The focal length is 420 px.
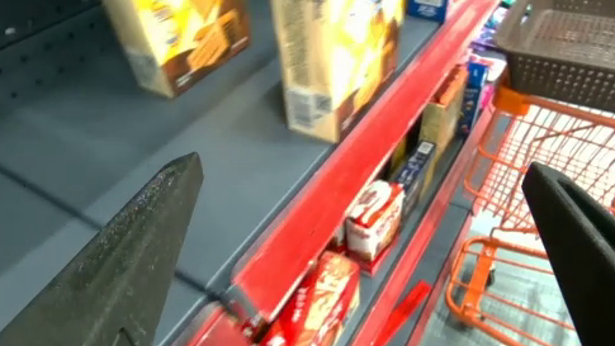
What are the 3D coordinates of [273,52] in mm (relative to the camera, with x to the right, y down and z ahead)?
(-36, -122, 452)

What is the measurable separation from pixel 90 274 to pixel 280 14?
0.24m

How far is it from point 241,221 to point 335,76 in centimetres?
11.7

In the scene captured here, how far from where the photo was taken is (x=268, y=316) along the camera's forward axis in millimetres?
275

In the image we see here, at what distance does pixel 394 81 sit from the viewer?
0.38 meters

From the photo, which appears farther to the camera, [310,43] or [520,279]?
[520,279]

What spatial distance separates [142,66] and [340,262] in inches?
14.86

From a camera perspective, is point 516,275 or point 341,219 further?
point 516,275

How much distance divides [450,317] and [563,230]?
1.19 meters

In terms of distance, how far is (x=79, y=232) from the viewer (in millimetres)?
296

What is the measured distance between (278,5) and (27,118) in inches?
10.25

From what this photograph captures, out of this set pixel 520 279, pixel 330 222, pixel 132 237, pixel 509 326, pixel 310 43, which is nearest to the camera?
pixel 132 237

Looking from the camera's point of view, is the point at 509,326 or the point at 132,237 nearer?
the point at 132,237

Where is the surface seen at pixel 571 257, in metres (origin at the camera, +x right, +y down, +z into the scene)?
(0.064, 0.021, 0.100)

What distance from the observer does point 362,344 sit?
2.184 feet

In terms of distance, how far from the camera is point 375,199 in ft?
2.21

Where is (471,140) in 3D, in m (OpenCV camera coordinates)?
(0.359, -0.070, 0.934)

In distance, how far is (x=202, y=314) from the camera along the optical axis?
24.4cm

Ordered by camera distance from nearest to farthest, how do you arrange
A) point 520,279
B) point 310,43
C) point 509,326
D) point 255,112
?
point 310,43 → point 255,112 → point 509,326 → point 520,279

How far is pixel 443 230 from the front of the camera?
4.058 feet

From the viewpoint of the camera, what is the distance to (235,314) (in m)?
0.26

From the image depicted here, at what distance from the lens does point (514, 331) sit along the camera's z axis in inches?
42.59

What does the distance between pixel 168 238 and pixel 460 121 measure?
89.1 centimetres
